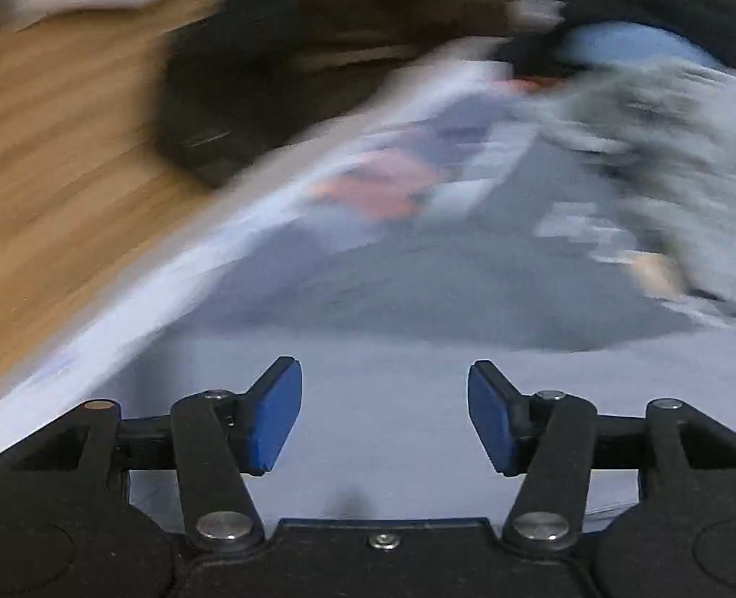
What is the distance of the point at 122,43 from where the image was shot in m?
1.221

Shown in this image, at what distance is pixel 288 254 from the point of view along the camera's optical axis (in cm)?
35.9

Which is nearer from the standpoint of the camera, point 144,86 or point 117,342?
point 117,342

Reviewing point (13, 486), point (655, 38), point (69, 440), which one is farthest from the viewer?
point (655, 38)

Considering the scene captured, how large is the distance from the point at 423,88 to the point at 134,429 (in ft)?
1.929

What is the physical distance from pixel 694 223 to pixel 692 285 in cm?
6.4

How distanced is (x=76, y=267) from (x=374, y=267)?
66.0 cm

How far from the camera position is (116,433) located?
3.60 inches

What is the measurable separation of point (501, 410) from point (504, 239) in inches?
13.09

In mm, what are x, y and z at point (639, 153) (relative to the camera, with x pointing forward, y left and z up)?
(530, -301, 155)

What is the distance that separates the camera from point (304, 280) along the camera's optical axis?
344 millimetres

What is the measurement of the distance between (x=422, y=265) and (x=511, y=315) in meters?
0.073

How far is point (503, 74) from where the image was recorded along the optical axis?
0.681 metres

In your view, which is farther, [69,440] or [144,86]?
[144,86]

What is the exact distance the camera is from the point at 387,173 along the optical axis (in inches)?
17.11

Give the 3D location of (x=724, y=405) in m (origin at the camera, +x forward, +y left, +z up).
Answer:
(0.387, -0.304, -0.100)

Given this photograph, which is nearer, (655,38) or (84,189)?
(655,38)

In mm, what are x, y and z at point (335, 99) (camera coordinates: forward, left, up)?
(805, 52, 310)

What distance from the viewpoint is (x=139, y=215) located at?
0.921 metres

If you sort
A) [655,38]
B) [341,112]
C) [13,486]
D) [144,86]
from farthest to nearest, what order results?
[144,86] > [341,112] > [655,38] > [13,486]

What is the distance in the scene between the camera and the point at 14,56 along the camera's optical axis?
1.057 metres

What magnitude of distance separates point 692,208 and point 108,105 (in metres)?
1.140

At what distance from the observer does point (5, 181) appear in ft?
2.791
